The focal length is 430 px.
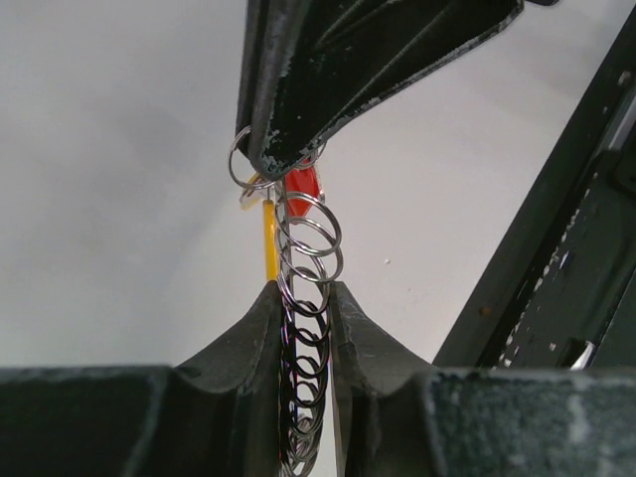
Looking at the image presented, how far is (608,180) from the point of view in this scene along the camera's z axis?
36.7cm

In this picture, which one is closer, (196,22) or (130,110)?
(130,110)

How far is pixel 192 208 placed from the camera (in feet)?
1.175

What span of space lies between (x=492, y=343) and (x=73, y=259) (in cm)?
34.2

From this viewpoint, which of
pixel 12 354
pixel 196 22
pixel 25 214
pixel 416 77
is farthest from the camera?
pixel 196 22

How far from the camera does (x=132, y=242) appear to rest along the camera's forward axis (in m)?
0.349

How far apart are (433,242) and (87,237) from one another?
285 mm

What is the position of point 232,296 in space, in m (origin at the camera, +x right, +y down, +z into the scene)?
(-0.068, 0.046, 0.338)

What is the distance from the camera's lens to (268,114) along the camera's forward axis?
0.347 ft

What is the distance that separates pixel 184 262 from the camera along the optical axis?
34.5cm

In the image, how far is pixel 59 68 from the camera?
39.4 cm

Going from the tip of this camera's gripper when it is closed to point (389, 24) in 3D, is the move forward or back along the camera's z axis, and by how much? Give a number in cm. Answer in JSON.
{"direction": "back", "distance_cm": 4.1}

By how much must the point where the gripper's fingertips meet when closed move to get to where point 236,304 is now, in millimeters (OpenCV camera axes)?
(-61, 34, 187)

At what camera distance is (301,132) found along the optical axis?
11.5 cm

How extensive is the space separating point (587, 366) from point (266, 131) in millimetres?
331

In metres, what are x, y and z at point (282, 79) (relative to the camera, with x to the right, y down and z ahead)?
(-0.008, -0.037, 0.101)

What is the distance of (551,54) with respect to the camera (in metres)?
0.408

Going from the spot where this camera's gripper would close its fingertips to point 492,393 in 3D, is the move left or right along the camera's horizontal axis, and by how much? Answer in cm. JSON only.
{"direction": "right", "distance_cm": 1.7}

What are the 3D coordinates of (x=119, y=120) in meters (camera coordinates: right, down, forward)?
(-0.177, -0.105, 0.380)

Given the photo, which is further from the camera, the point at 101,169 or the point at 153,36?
the point at 153,36

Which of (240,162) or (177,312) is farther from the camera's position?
(240,162)

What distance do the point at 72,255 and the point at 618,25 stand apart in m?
0.548

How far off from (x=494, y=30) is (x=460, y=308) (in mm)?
263

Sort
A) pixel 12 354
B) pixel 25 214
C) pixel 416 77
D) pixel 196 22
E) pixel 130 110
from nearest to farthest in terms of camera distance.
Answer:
pixel 416 77 → pixel 12 354 → pixel 25 214 → pixel 130 110 → pixel 196 22

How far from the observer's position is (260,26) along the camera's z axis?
0.100 meters

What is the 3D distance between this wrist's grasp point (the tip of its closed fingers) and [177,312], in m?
0.217
